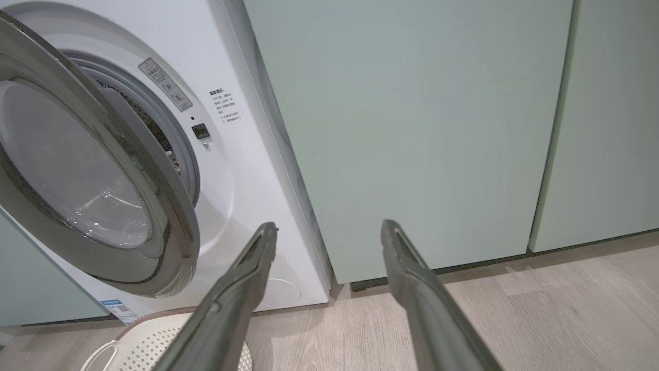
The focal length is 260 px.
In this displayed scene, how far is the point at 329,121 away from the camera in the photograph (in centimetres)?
39.5

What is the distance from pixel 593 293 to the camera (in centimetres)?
51.2

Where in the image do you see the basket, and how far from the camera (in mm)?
[147, 340], 563 mm

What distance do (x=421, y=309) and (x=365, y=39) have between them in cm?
35.4

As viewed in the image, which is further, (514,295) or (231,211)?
(514,295)

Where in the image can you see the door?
[68,165]

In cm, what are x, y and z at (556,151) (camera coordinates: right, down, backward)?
(38.0, -5.7, -42.5)

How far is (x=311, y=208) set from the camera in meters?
0.52

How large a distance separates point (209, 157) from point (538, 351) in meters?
0.68

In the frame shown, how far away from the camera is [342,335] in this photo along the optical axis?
0.57 m

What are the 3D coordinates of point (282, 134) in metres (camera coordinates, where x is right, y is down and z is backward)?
(-0.077, -0.083, -0.427)

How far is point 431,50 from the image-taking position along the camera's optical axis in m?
0.35

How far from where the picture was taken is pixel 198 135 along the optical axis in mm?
416

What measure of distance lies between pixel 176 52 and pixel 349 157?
0.29 metres

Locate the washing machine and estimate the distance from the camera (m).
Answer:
(242,155), 0.416 m

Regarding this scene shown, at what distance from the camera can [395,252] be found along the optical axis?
8.5 centimetres

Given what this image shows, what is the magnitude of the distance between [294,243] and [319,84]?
305 millimetres

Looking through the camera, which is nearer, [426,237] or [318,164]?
[318,164]

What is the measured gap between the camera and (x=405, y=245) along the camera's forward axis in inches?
3.55

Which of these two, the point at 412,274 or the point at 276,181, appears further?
the point at 276,181
